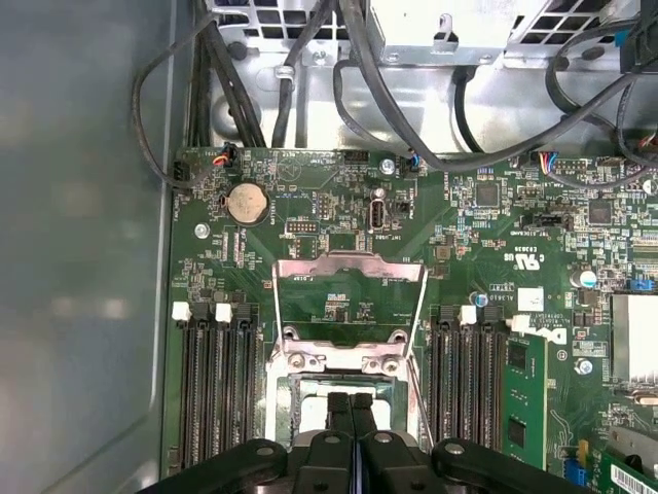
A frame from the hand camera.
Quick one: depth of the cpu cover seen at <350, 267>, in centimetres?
Somewhere near 20.1 centimetres.

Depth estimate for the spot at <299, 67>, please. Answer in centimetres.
That's 22.9 centimetres.

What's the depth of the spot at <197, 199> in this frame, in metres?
It's 0.212 metres away.

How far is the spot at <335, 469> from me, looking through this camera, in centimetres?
The spot at <335, 469> sits about 9.2 centimetres away.

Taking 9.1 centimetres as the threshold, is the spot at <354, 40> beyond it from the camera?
yes

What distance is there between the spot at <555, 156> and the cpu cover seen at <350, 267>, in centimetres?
Just about 11.1 centimetres.

